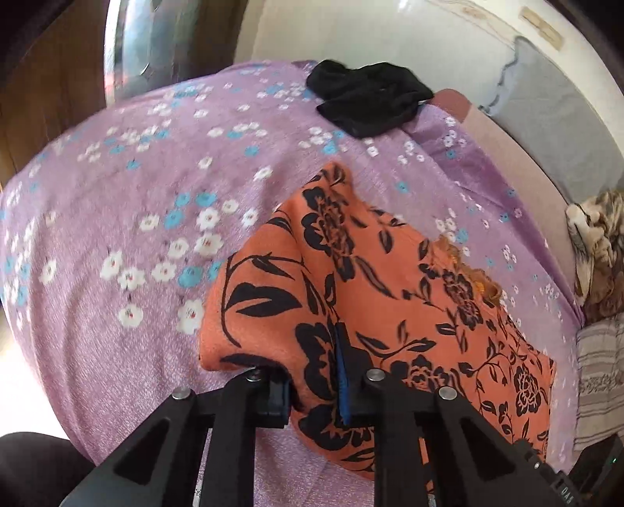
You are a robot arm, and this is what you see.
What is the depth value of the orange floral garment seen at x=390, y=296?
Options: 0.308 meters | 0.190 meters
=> 0.190 meters
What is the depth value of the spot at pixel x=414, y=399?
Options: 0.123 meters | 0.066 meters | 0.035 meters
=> 0.066 meters
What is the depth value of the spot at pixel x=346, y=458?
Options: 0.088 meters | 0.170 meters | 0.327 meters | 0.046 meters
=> 0.088 meters
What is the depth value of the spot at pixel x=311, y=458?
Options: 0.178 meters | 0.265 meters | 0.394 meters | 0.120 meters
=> 0.120 meters
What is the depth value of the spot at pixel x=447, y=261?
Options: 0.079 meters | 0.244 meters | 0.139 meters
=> 0.244 meters
